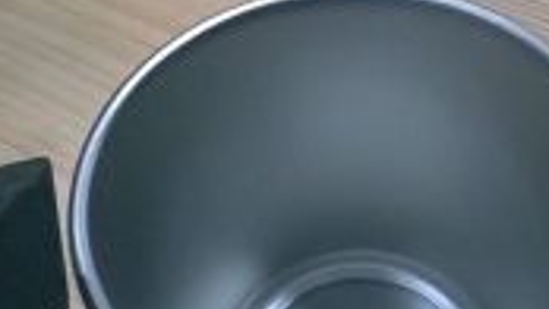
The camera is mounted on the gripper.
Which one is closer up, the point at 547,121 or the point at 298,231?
When the point at 547,121 and the point at 298,231 are compared by distance to the camera, the closer is the point at 547,121.

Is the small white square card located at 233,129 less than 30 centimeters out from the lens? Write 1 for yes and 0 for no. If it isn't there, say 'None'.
None

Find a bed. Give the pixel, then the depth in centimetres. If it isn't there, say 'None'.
None

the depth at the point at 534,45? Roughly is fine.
The distance between the lens and the point at 534,45 is 11 centimeters.

